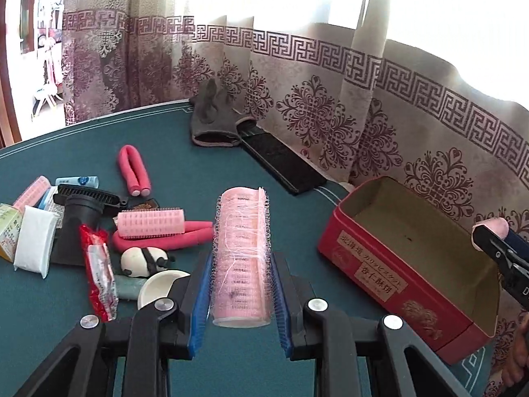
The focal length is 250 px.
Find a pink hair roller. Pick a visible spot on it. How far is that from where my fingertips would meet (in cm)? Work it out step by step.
Where the fingertips would meet: pixel (240, 258), depth ≈ 13.1 cm
Pink hair roller: pixel (242, 257), depth ≈ 11.0 cm
Forward = object depth − fingertip depth = 11.0 − 13.1 = -2.1 cm
Right of the fingertips ≈ 0.1 cm
Down from the fingertips ≈ -0.6 cm
Total distance = √(forward² + right² + down²) = √((-2.1)² + 0.1² + (-0.6)²) = 2.2 cm
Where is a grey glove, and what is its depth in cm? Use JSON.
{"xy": [213, 122], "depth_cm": 46.5}
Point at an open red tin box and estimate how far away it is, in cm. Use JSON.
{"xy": [392, 265], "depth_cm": 20.3}
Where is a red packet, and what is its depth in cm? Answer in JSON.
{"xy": [98, 273], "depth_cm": 19.1}
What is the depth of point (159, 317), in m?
0.070
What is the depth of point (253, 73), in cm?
47.8
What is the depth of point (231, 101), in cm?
60.7
